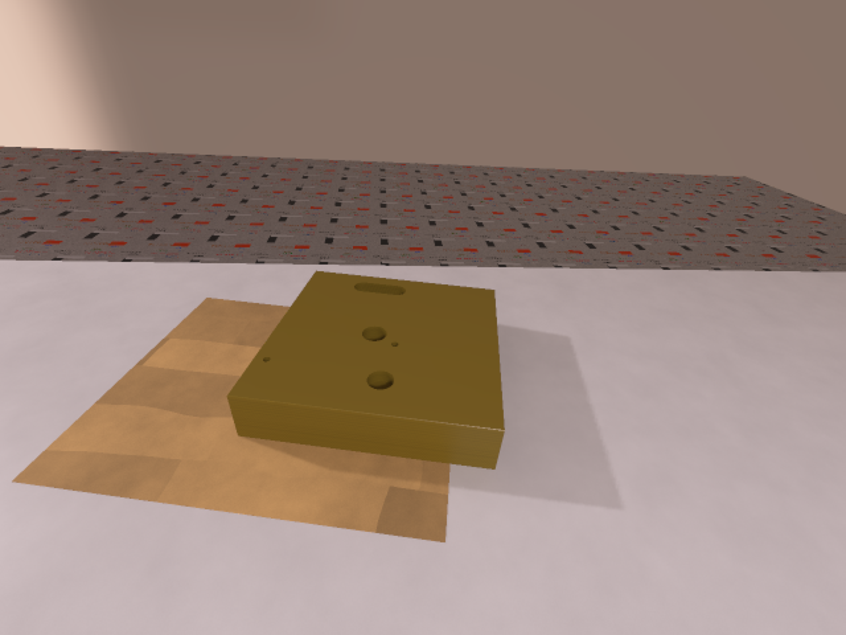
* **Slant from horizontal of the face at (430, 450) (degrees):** 90°
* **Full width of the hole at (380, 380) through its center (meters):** 0.02 m
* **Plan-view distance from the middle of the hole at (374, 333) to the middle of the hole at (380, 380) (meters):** 0.07 m
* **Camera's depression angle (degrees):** 34°
